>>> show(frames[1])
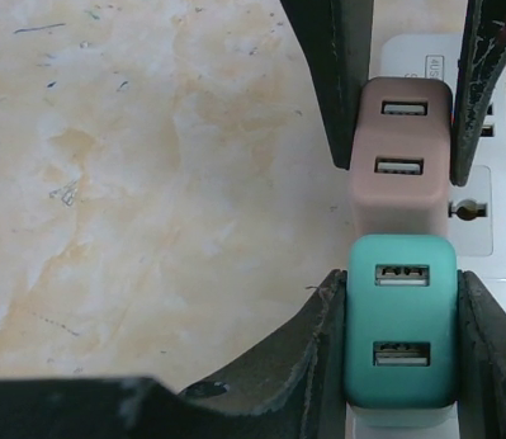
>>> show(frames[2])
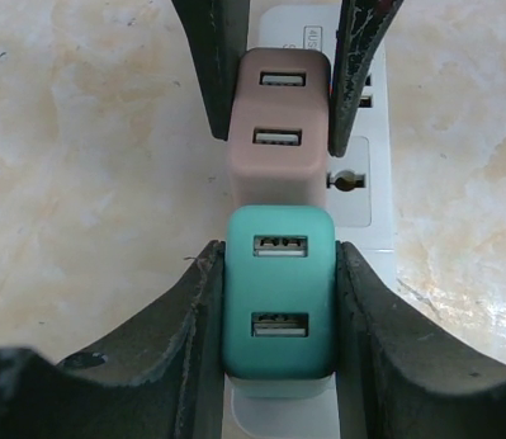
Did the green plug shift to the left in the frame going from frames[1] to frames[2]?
yes
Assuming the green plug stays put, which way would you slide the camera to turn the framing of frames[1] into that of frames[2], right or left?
right
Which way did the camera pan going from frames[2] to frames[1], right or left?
left
